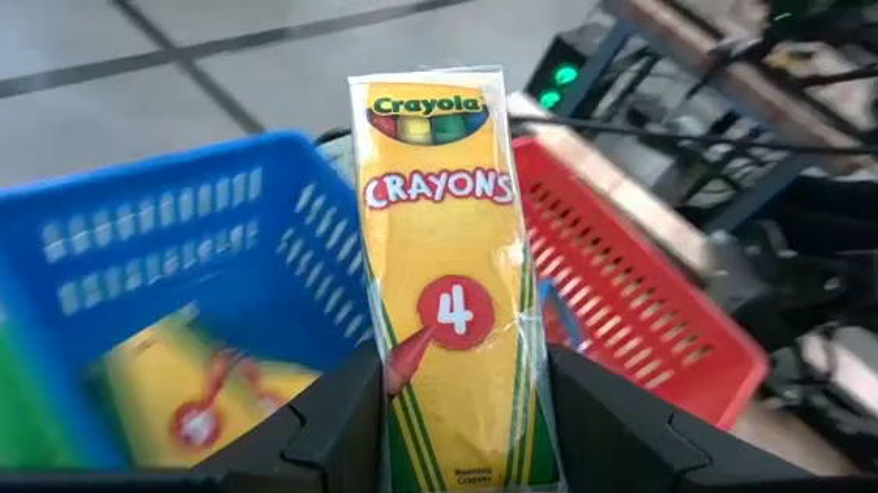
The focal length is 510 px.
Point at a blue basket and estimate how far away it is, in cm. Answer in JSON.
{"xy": [147, 248], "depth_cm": 17.7}
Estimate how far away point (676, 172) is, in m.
2.472
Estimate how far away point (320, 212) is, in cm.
20.2
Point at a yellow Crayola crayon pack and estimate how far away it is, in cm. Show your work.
Location: (440, 267)
Edge pixels: (373, 294), (533, 280)
Apparent size = √((533 - 373)² + (294 - 280)²) = 161 px
Real size ≈ 3.1 cm
Depth = focal length · real size / apparent size = 510 · 3.1 / 161 = 9.8 cm
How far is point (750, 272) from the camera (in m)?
0.542
